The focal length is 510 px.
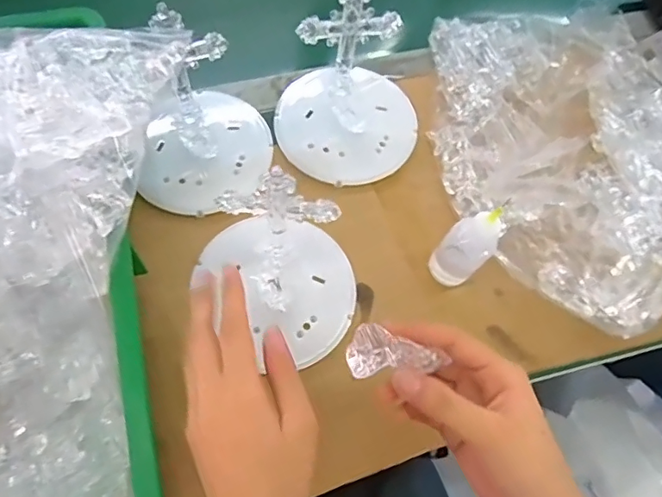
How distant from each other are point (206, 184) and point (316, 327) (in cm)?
15.7

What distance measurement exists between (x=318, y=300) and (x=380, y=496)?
0.204m

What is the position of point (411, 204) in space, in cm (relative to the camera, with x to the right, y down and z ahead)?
(6.9, -3.8, 45.4)

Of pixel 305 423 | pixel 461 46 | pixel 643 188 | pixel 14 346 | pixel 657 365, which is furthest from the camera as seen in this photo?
pixel 657 365

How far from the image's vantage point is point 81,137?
0.935 ft

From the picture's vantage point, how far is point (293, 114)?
480 millimetres

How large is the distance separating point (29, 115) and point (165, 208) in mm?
164

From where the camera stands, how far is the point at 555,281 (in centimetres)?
43.0

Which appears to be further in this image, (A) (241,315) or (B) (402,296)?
(B) (402,296)

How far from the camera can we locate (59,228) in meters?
0.285

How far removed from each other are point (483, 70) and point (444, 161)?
0.312ft

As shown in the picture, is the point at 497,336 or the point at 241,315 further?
the point at 497,336

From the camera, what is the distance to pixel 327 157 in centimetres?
46.2

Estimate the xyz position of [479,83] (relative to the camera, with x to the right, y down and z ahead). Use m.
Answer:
(0.136, -0.152, 0.487)

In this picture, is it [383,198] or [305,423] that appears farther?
[383,198]

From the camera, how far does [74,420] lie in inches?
12.46

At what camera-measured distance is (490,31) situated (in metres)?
0.512

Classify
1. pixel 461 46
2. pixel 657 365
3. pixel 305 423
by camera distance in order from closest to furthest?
pixel 305 423 → pixel 461 46 → pixel 657 365

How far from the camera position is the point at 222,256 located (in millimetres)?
416

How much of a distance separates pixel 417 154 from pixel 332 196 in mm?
92

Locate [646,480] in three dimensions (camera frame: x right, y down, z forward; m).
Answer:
(0.328, 0.242, 0.565)

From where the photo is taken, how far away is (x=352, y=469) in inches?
14.76

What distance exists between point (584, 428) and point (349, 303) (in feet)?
1.147
